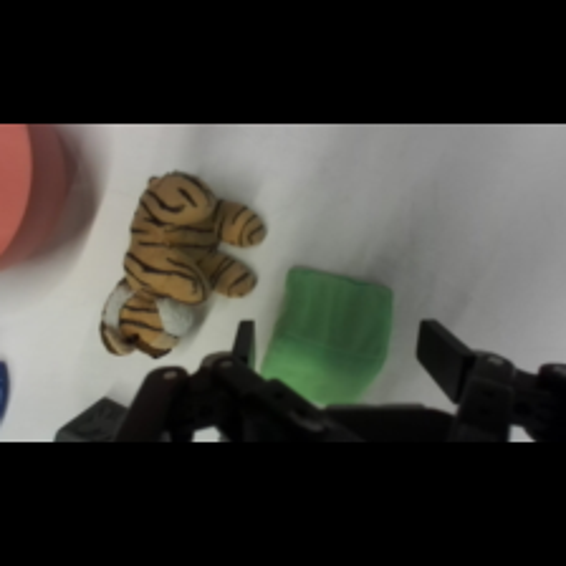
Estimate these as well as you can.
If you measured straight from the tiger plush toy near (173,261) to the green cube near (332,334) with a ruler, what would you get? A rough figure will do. Around 0.11 metres, point to point.
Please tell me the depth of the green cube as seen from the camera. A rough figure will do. The green cube sits about 0.20 metres away.
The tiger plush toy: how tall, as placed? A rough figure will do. Its top is 0.08 metres up.
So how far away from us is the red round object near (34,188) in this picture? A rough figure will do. 0.19 metres, roughly.
